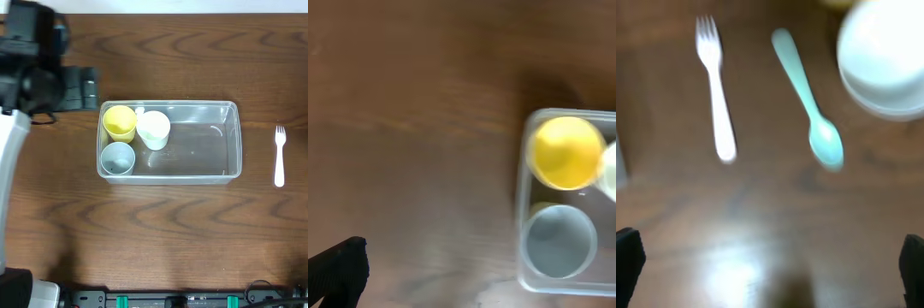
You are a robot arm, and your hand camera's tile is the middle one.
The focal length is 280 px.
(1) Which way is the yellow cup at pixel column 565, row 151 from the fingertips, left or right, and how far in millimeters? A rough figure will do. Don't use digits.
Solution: right by seventy-three millimetres
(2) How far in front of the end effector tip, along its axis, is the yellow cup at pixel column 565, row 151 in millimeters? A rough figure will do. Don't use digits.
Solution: one hundred ninety-eight millimetres
